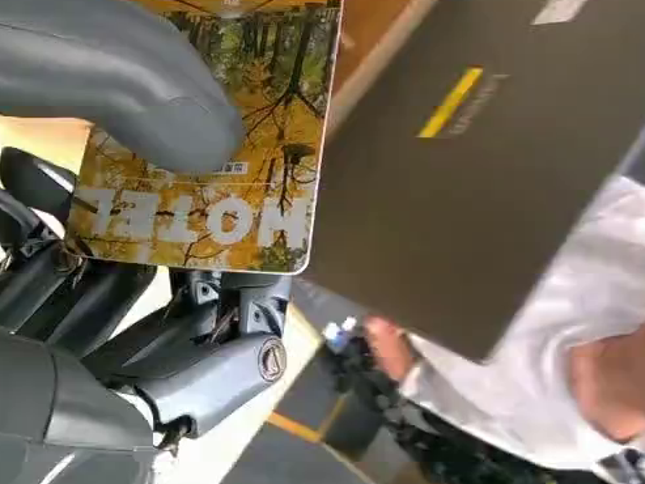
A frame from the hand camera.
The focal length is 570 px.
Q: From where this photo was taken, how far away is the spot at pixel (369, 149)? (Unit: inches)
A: Looks like 19.0 inches.
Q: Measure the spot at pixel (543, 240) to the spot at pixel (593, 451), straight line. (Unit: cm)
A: ~66.5 centimeters
